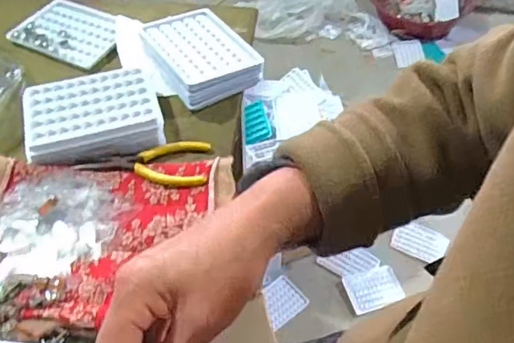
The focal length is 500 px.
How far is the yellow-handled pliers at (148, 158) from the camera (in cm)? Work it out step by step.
Opposite edges: (72, 167), (212, 149)
Actual size across the view ≈ 13.6 cm
Size in the image = √((212 - 72)² + (167 - 149)²) = 141 px
Distance from the camera = focal length × actual size / size in the image = 500 × 13.6 / 141 = 48.2 cm
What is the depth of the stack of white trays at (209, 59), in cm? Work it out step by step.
Opposite edges: (175, 15), (230, 97)
Actual size across the view ≈ 11.1 cm
Size in the image = √((230 - 175)² + (97 - 15)²) = 99 px
Distance from the camera = focal length × actual size / size in the image = 500 × 11.1 / 99 = 56.1 cm
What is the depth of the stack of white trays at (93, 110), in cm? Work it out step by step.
Opposite edges: (23, 127), (160, 107)
Actual size across the view ≈ 13.9 cm
Size in the image = √((160 - 23)² + (127 - 107)²) = 138 px
Distance from the camera = focal length × actual size / size in the image = 500 × 13.9 / 138 = 50.4 cm
